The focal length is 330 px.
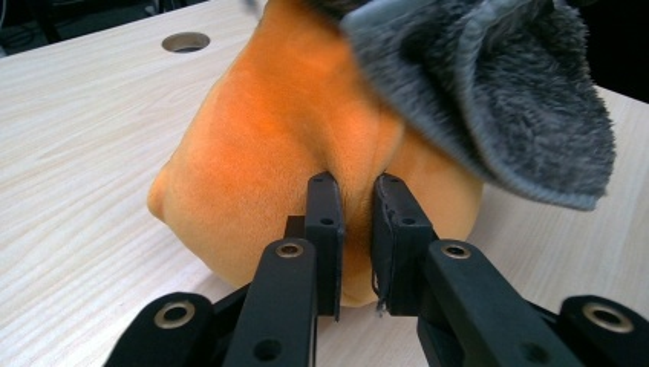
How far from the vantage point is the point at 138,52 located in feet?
1.094

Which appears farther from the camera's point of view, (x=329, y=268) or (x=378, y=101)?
(x=378, y=101)

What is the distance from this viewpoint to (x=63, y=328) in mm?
155

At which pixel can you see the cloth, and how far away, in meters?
[496,84], 0.122 meters

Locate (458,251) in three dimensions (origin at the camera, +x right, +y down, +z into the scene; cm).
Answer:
(2.9, 1.5, 7.2)

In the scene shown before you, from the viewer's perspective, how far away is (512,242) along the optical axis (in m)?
0.204

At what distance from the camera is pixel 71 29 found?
1129mm

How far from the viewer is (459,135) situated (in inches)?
4.82

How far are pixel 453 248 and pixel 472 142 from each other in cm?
6.5

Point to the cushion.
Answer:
(268, 153)

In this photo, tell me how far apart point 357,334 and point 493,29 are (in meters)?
0.141

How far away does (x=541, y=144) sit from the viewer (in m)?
0.126

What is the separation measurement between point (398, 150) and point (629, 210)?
22.8 cm

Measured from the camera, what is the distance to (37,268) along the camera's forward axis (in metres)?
0.174

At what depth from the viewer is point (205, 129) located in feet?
0.357

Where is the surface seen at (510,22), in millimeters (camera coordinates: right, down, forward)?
(64, -55, 112)

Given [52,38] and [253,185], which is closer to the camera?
[253,185]

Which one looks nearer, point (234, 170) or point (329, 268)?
point (329, 268)

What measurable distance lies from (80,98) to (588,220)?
0.396 metres
